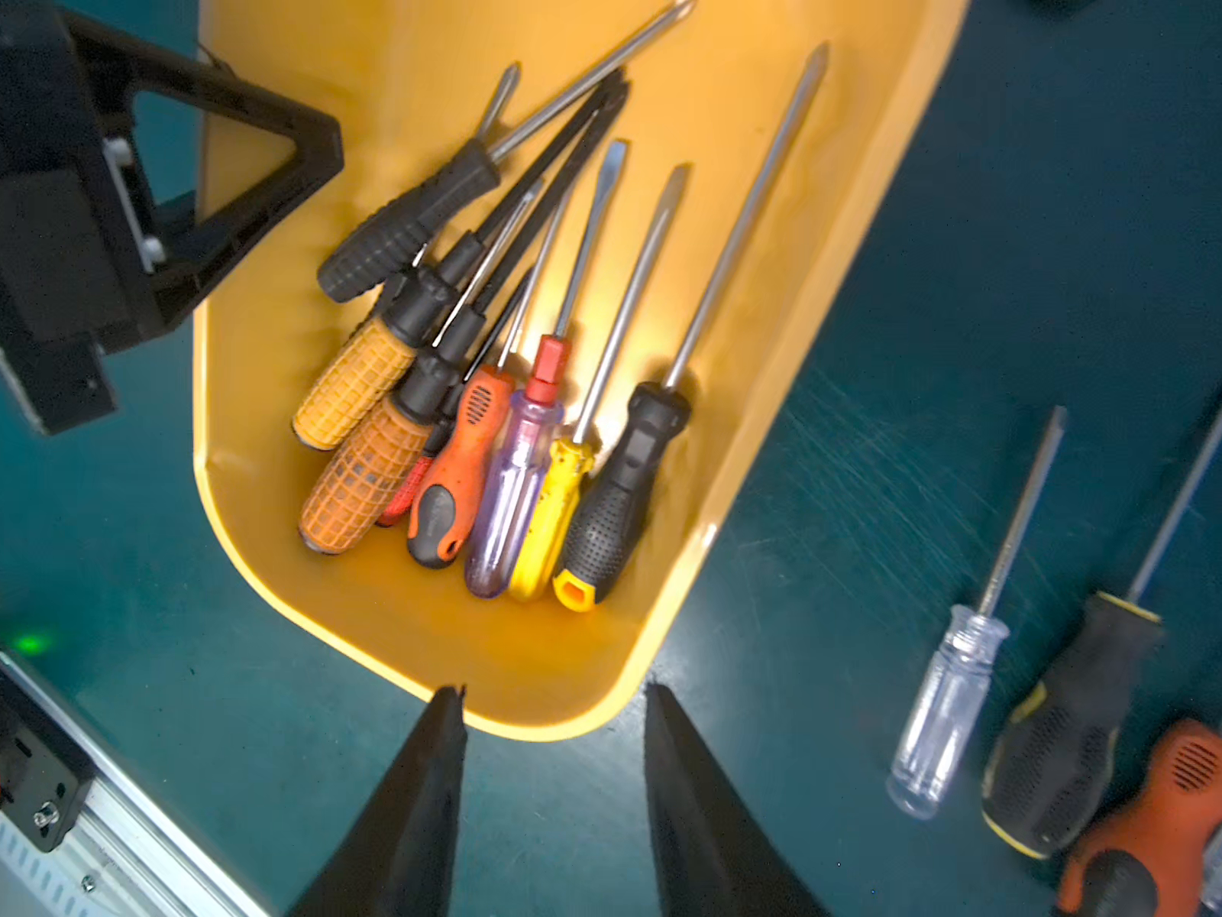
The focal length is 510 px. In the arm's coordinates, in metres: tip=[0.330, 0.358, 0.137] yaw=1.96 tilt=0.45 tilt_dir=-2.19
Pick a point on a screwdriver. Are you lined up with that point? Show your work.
Screwdriver: at (605, 529)
Where the gripper would land: (604, 573)
Offset right in the image ≈ 0.001 m
Offset up in the image ≈ 0.015 m
Image right, in the arm's axes = (cos(yaw), sin(yaw)) = (cos(1.96), sin(1.96)) = (-0.379, 0.925)
Image up, in the arm's axes = (-sin(yaw), cos(yaw)) = (-0.925, -0.379)
Move = offset right × image right + offset up × image up = 0.001 × (-0.379, 0.925) + 0.015 × (-0.925, -0.379) = (-0.014, -0.005) m
Goal = tip + move = (0.330, 0.358) + (-0.014, -0.005) = (0.316, 0.353) m
Distance to move = √((-0.014)² + (-0.005)²) = 0.015 m
Lined up (within 0.02 m)? 0.015 < 0.02, so yes
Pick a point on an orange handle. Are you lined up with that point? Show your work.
Orange handle: at (447, 504)
Where the gripper would land: (604, 573)
Offset right in the image ≈ -0.060 m
Offset up in the image ≈ 0.020 m
Image right, in the arm's axes = (cos(yaw), sin(yaw)) = (cos(1.96), sin(1.96)) = (-0.379, 0.925)
Image up, in the arm's axes = (-sin(yaw), cos(yaw)) = (-0.925, -0.379)
Move = offset right × image right + offset up × image up = -0.060 × (-0.379, 0.925) + 0.020 × (-0.925, -0.379) = (0.004, -0.063) m
Goal = tip + move = (0.330, 0.358) + (0.004, -0.063) = (0.334, 0.295) m
Distance to move = √(0.004² + (-0.063)²) = 0.063 m
Lined up (within 0.02 m)? 0.063 ≥ 0.02, so no
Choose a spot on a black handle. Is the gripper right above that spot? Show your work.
Black handle: at (381, 246)
Where the gripper would land: (604, 573)
Offset right in the image ≈ -0.076 m
Offset up in the image ≈ 0.107 m
Image right, in the arm's axes = (cos(yaw), sin(yaw)) = (cos(1.96), sin(1.96)) = (-0.379, 0.925)
Image up, in the arm's axes = (-sin(yaw), cos(yaw)) = (-0.925, -0.379)
Move = offset right × image right + offset up × image up = -0.076 × (-0.379, 0.925) + 0.107 × (-0.925, -0.379) = (-0.070, -0.111) m
Goal = tip + move = (0.330, 0.358) + (-0.070, -0.111) = (0.260, 0.247) m
Distance to move = √((-0.070)² + (-0.111)²) = 0.131 m
Lined up (within 0.02 m)? 0.131 ≥ 0.02, so no
